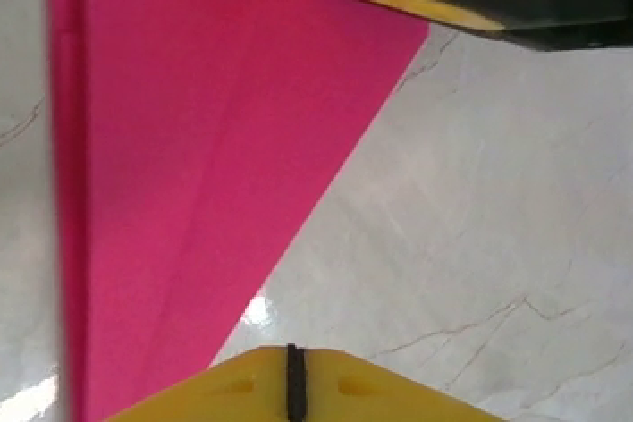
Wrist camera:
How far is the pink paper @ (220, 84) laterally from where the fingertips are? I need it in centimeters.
Should be 1.5 centimeters to the left.
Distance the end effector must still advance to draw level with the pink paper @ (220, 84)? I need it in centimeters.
6.7 centimeters ahead.
